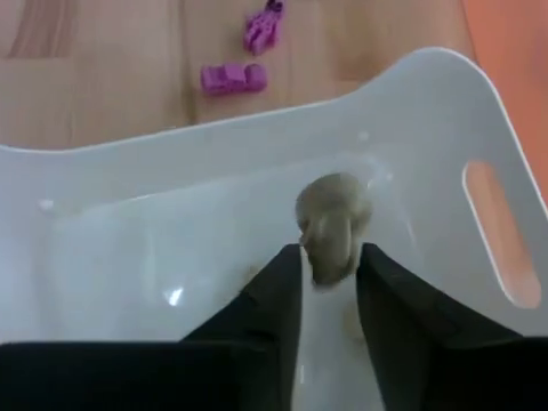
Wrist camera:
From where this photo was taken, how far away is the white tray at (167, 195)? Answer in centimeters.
18.1

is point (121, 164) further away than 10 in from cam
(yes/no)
No.

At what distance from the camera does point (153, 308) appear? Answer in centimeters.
17.0

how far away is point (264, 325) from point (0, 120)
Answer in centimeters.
19.2

